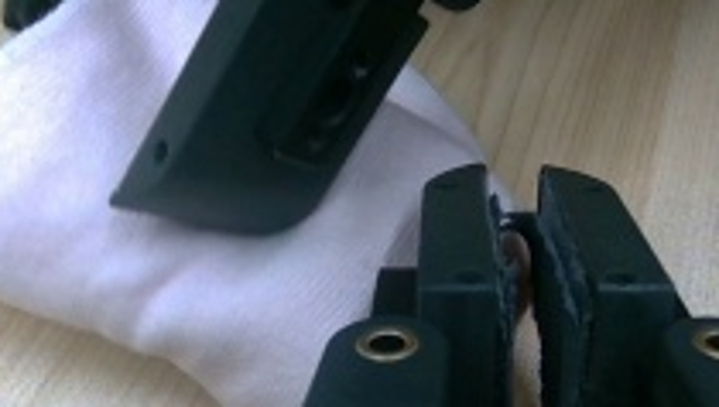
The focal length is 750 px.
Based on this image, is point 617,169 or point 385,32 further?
point 617,169

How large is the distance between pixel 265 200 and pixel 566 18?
3.41 inches

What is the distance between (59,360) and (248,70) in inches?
2.22

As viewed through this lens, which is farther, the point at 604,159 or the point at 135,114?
the point at 604,159

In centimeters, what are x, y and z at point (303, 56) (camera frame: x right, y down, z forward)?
(-0.7, -1.8, 9.6)

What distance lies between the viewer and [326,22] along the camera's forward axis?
3.73 inches

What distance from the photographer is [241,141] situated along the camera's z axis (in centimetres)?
9.8

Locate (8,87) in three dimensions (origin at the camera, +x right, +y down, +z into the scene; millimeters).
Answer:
(-47, -15, 108)

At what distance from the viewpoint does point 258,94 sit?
96 mm

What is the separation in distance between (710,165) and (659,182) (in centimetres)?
1.1

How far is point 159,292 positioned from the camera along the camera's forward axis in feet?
0.337

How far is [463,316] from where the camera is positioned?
0.220 feet

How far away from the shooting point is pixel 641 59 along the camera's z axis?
0.148 m

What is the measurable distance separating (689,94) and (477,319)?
0.099m

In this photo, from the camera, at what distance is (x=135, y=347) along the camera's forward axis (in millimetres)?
108

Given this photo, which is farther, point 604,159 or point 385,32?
point 604,159

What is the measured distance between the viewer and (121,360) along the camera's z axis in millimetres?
117

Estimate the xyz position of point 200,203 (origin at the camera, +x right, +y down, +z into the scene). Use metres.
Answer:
(-0.020, 0.000, 0.100)

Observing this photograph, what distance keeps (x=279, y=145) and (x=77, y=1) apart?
40mm

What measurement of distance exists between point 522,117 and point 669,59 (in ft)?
0.118

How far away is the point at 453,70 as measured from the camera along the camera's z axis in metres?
0.148
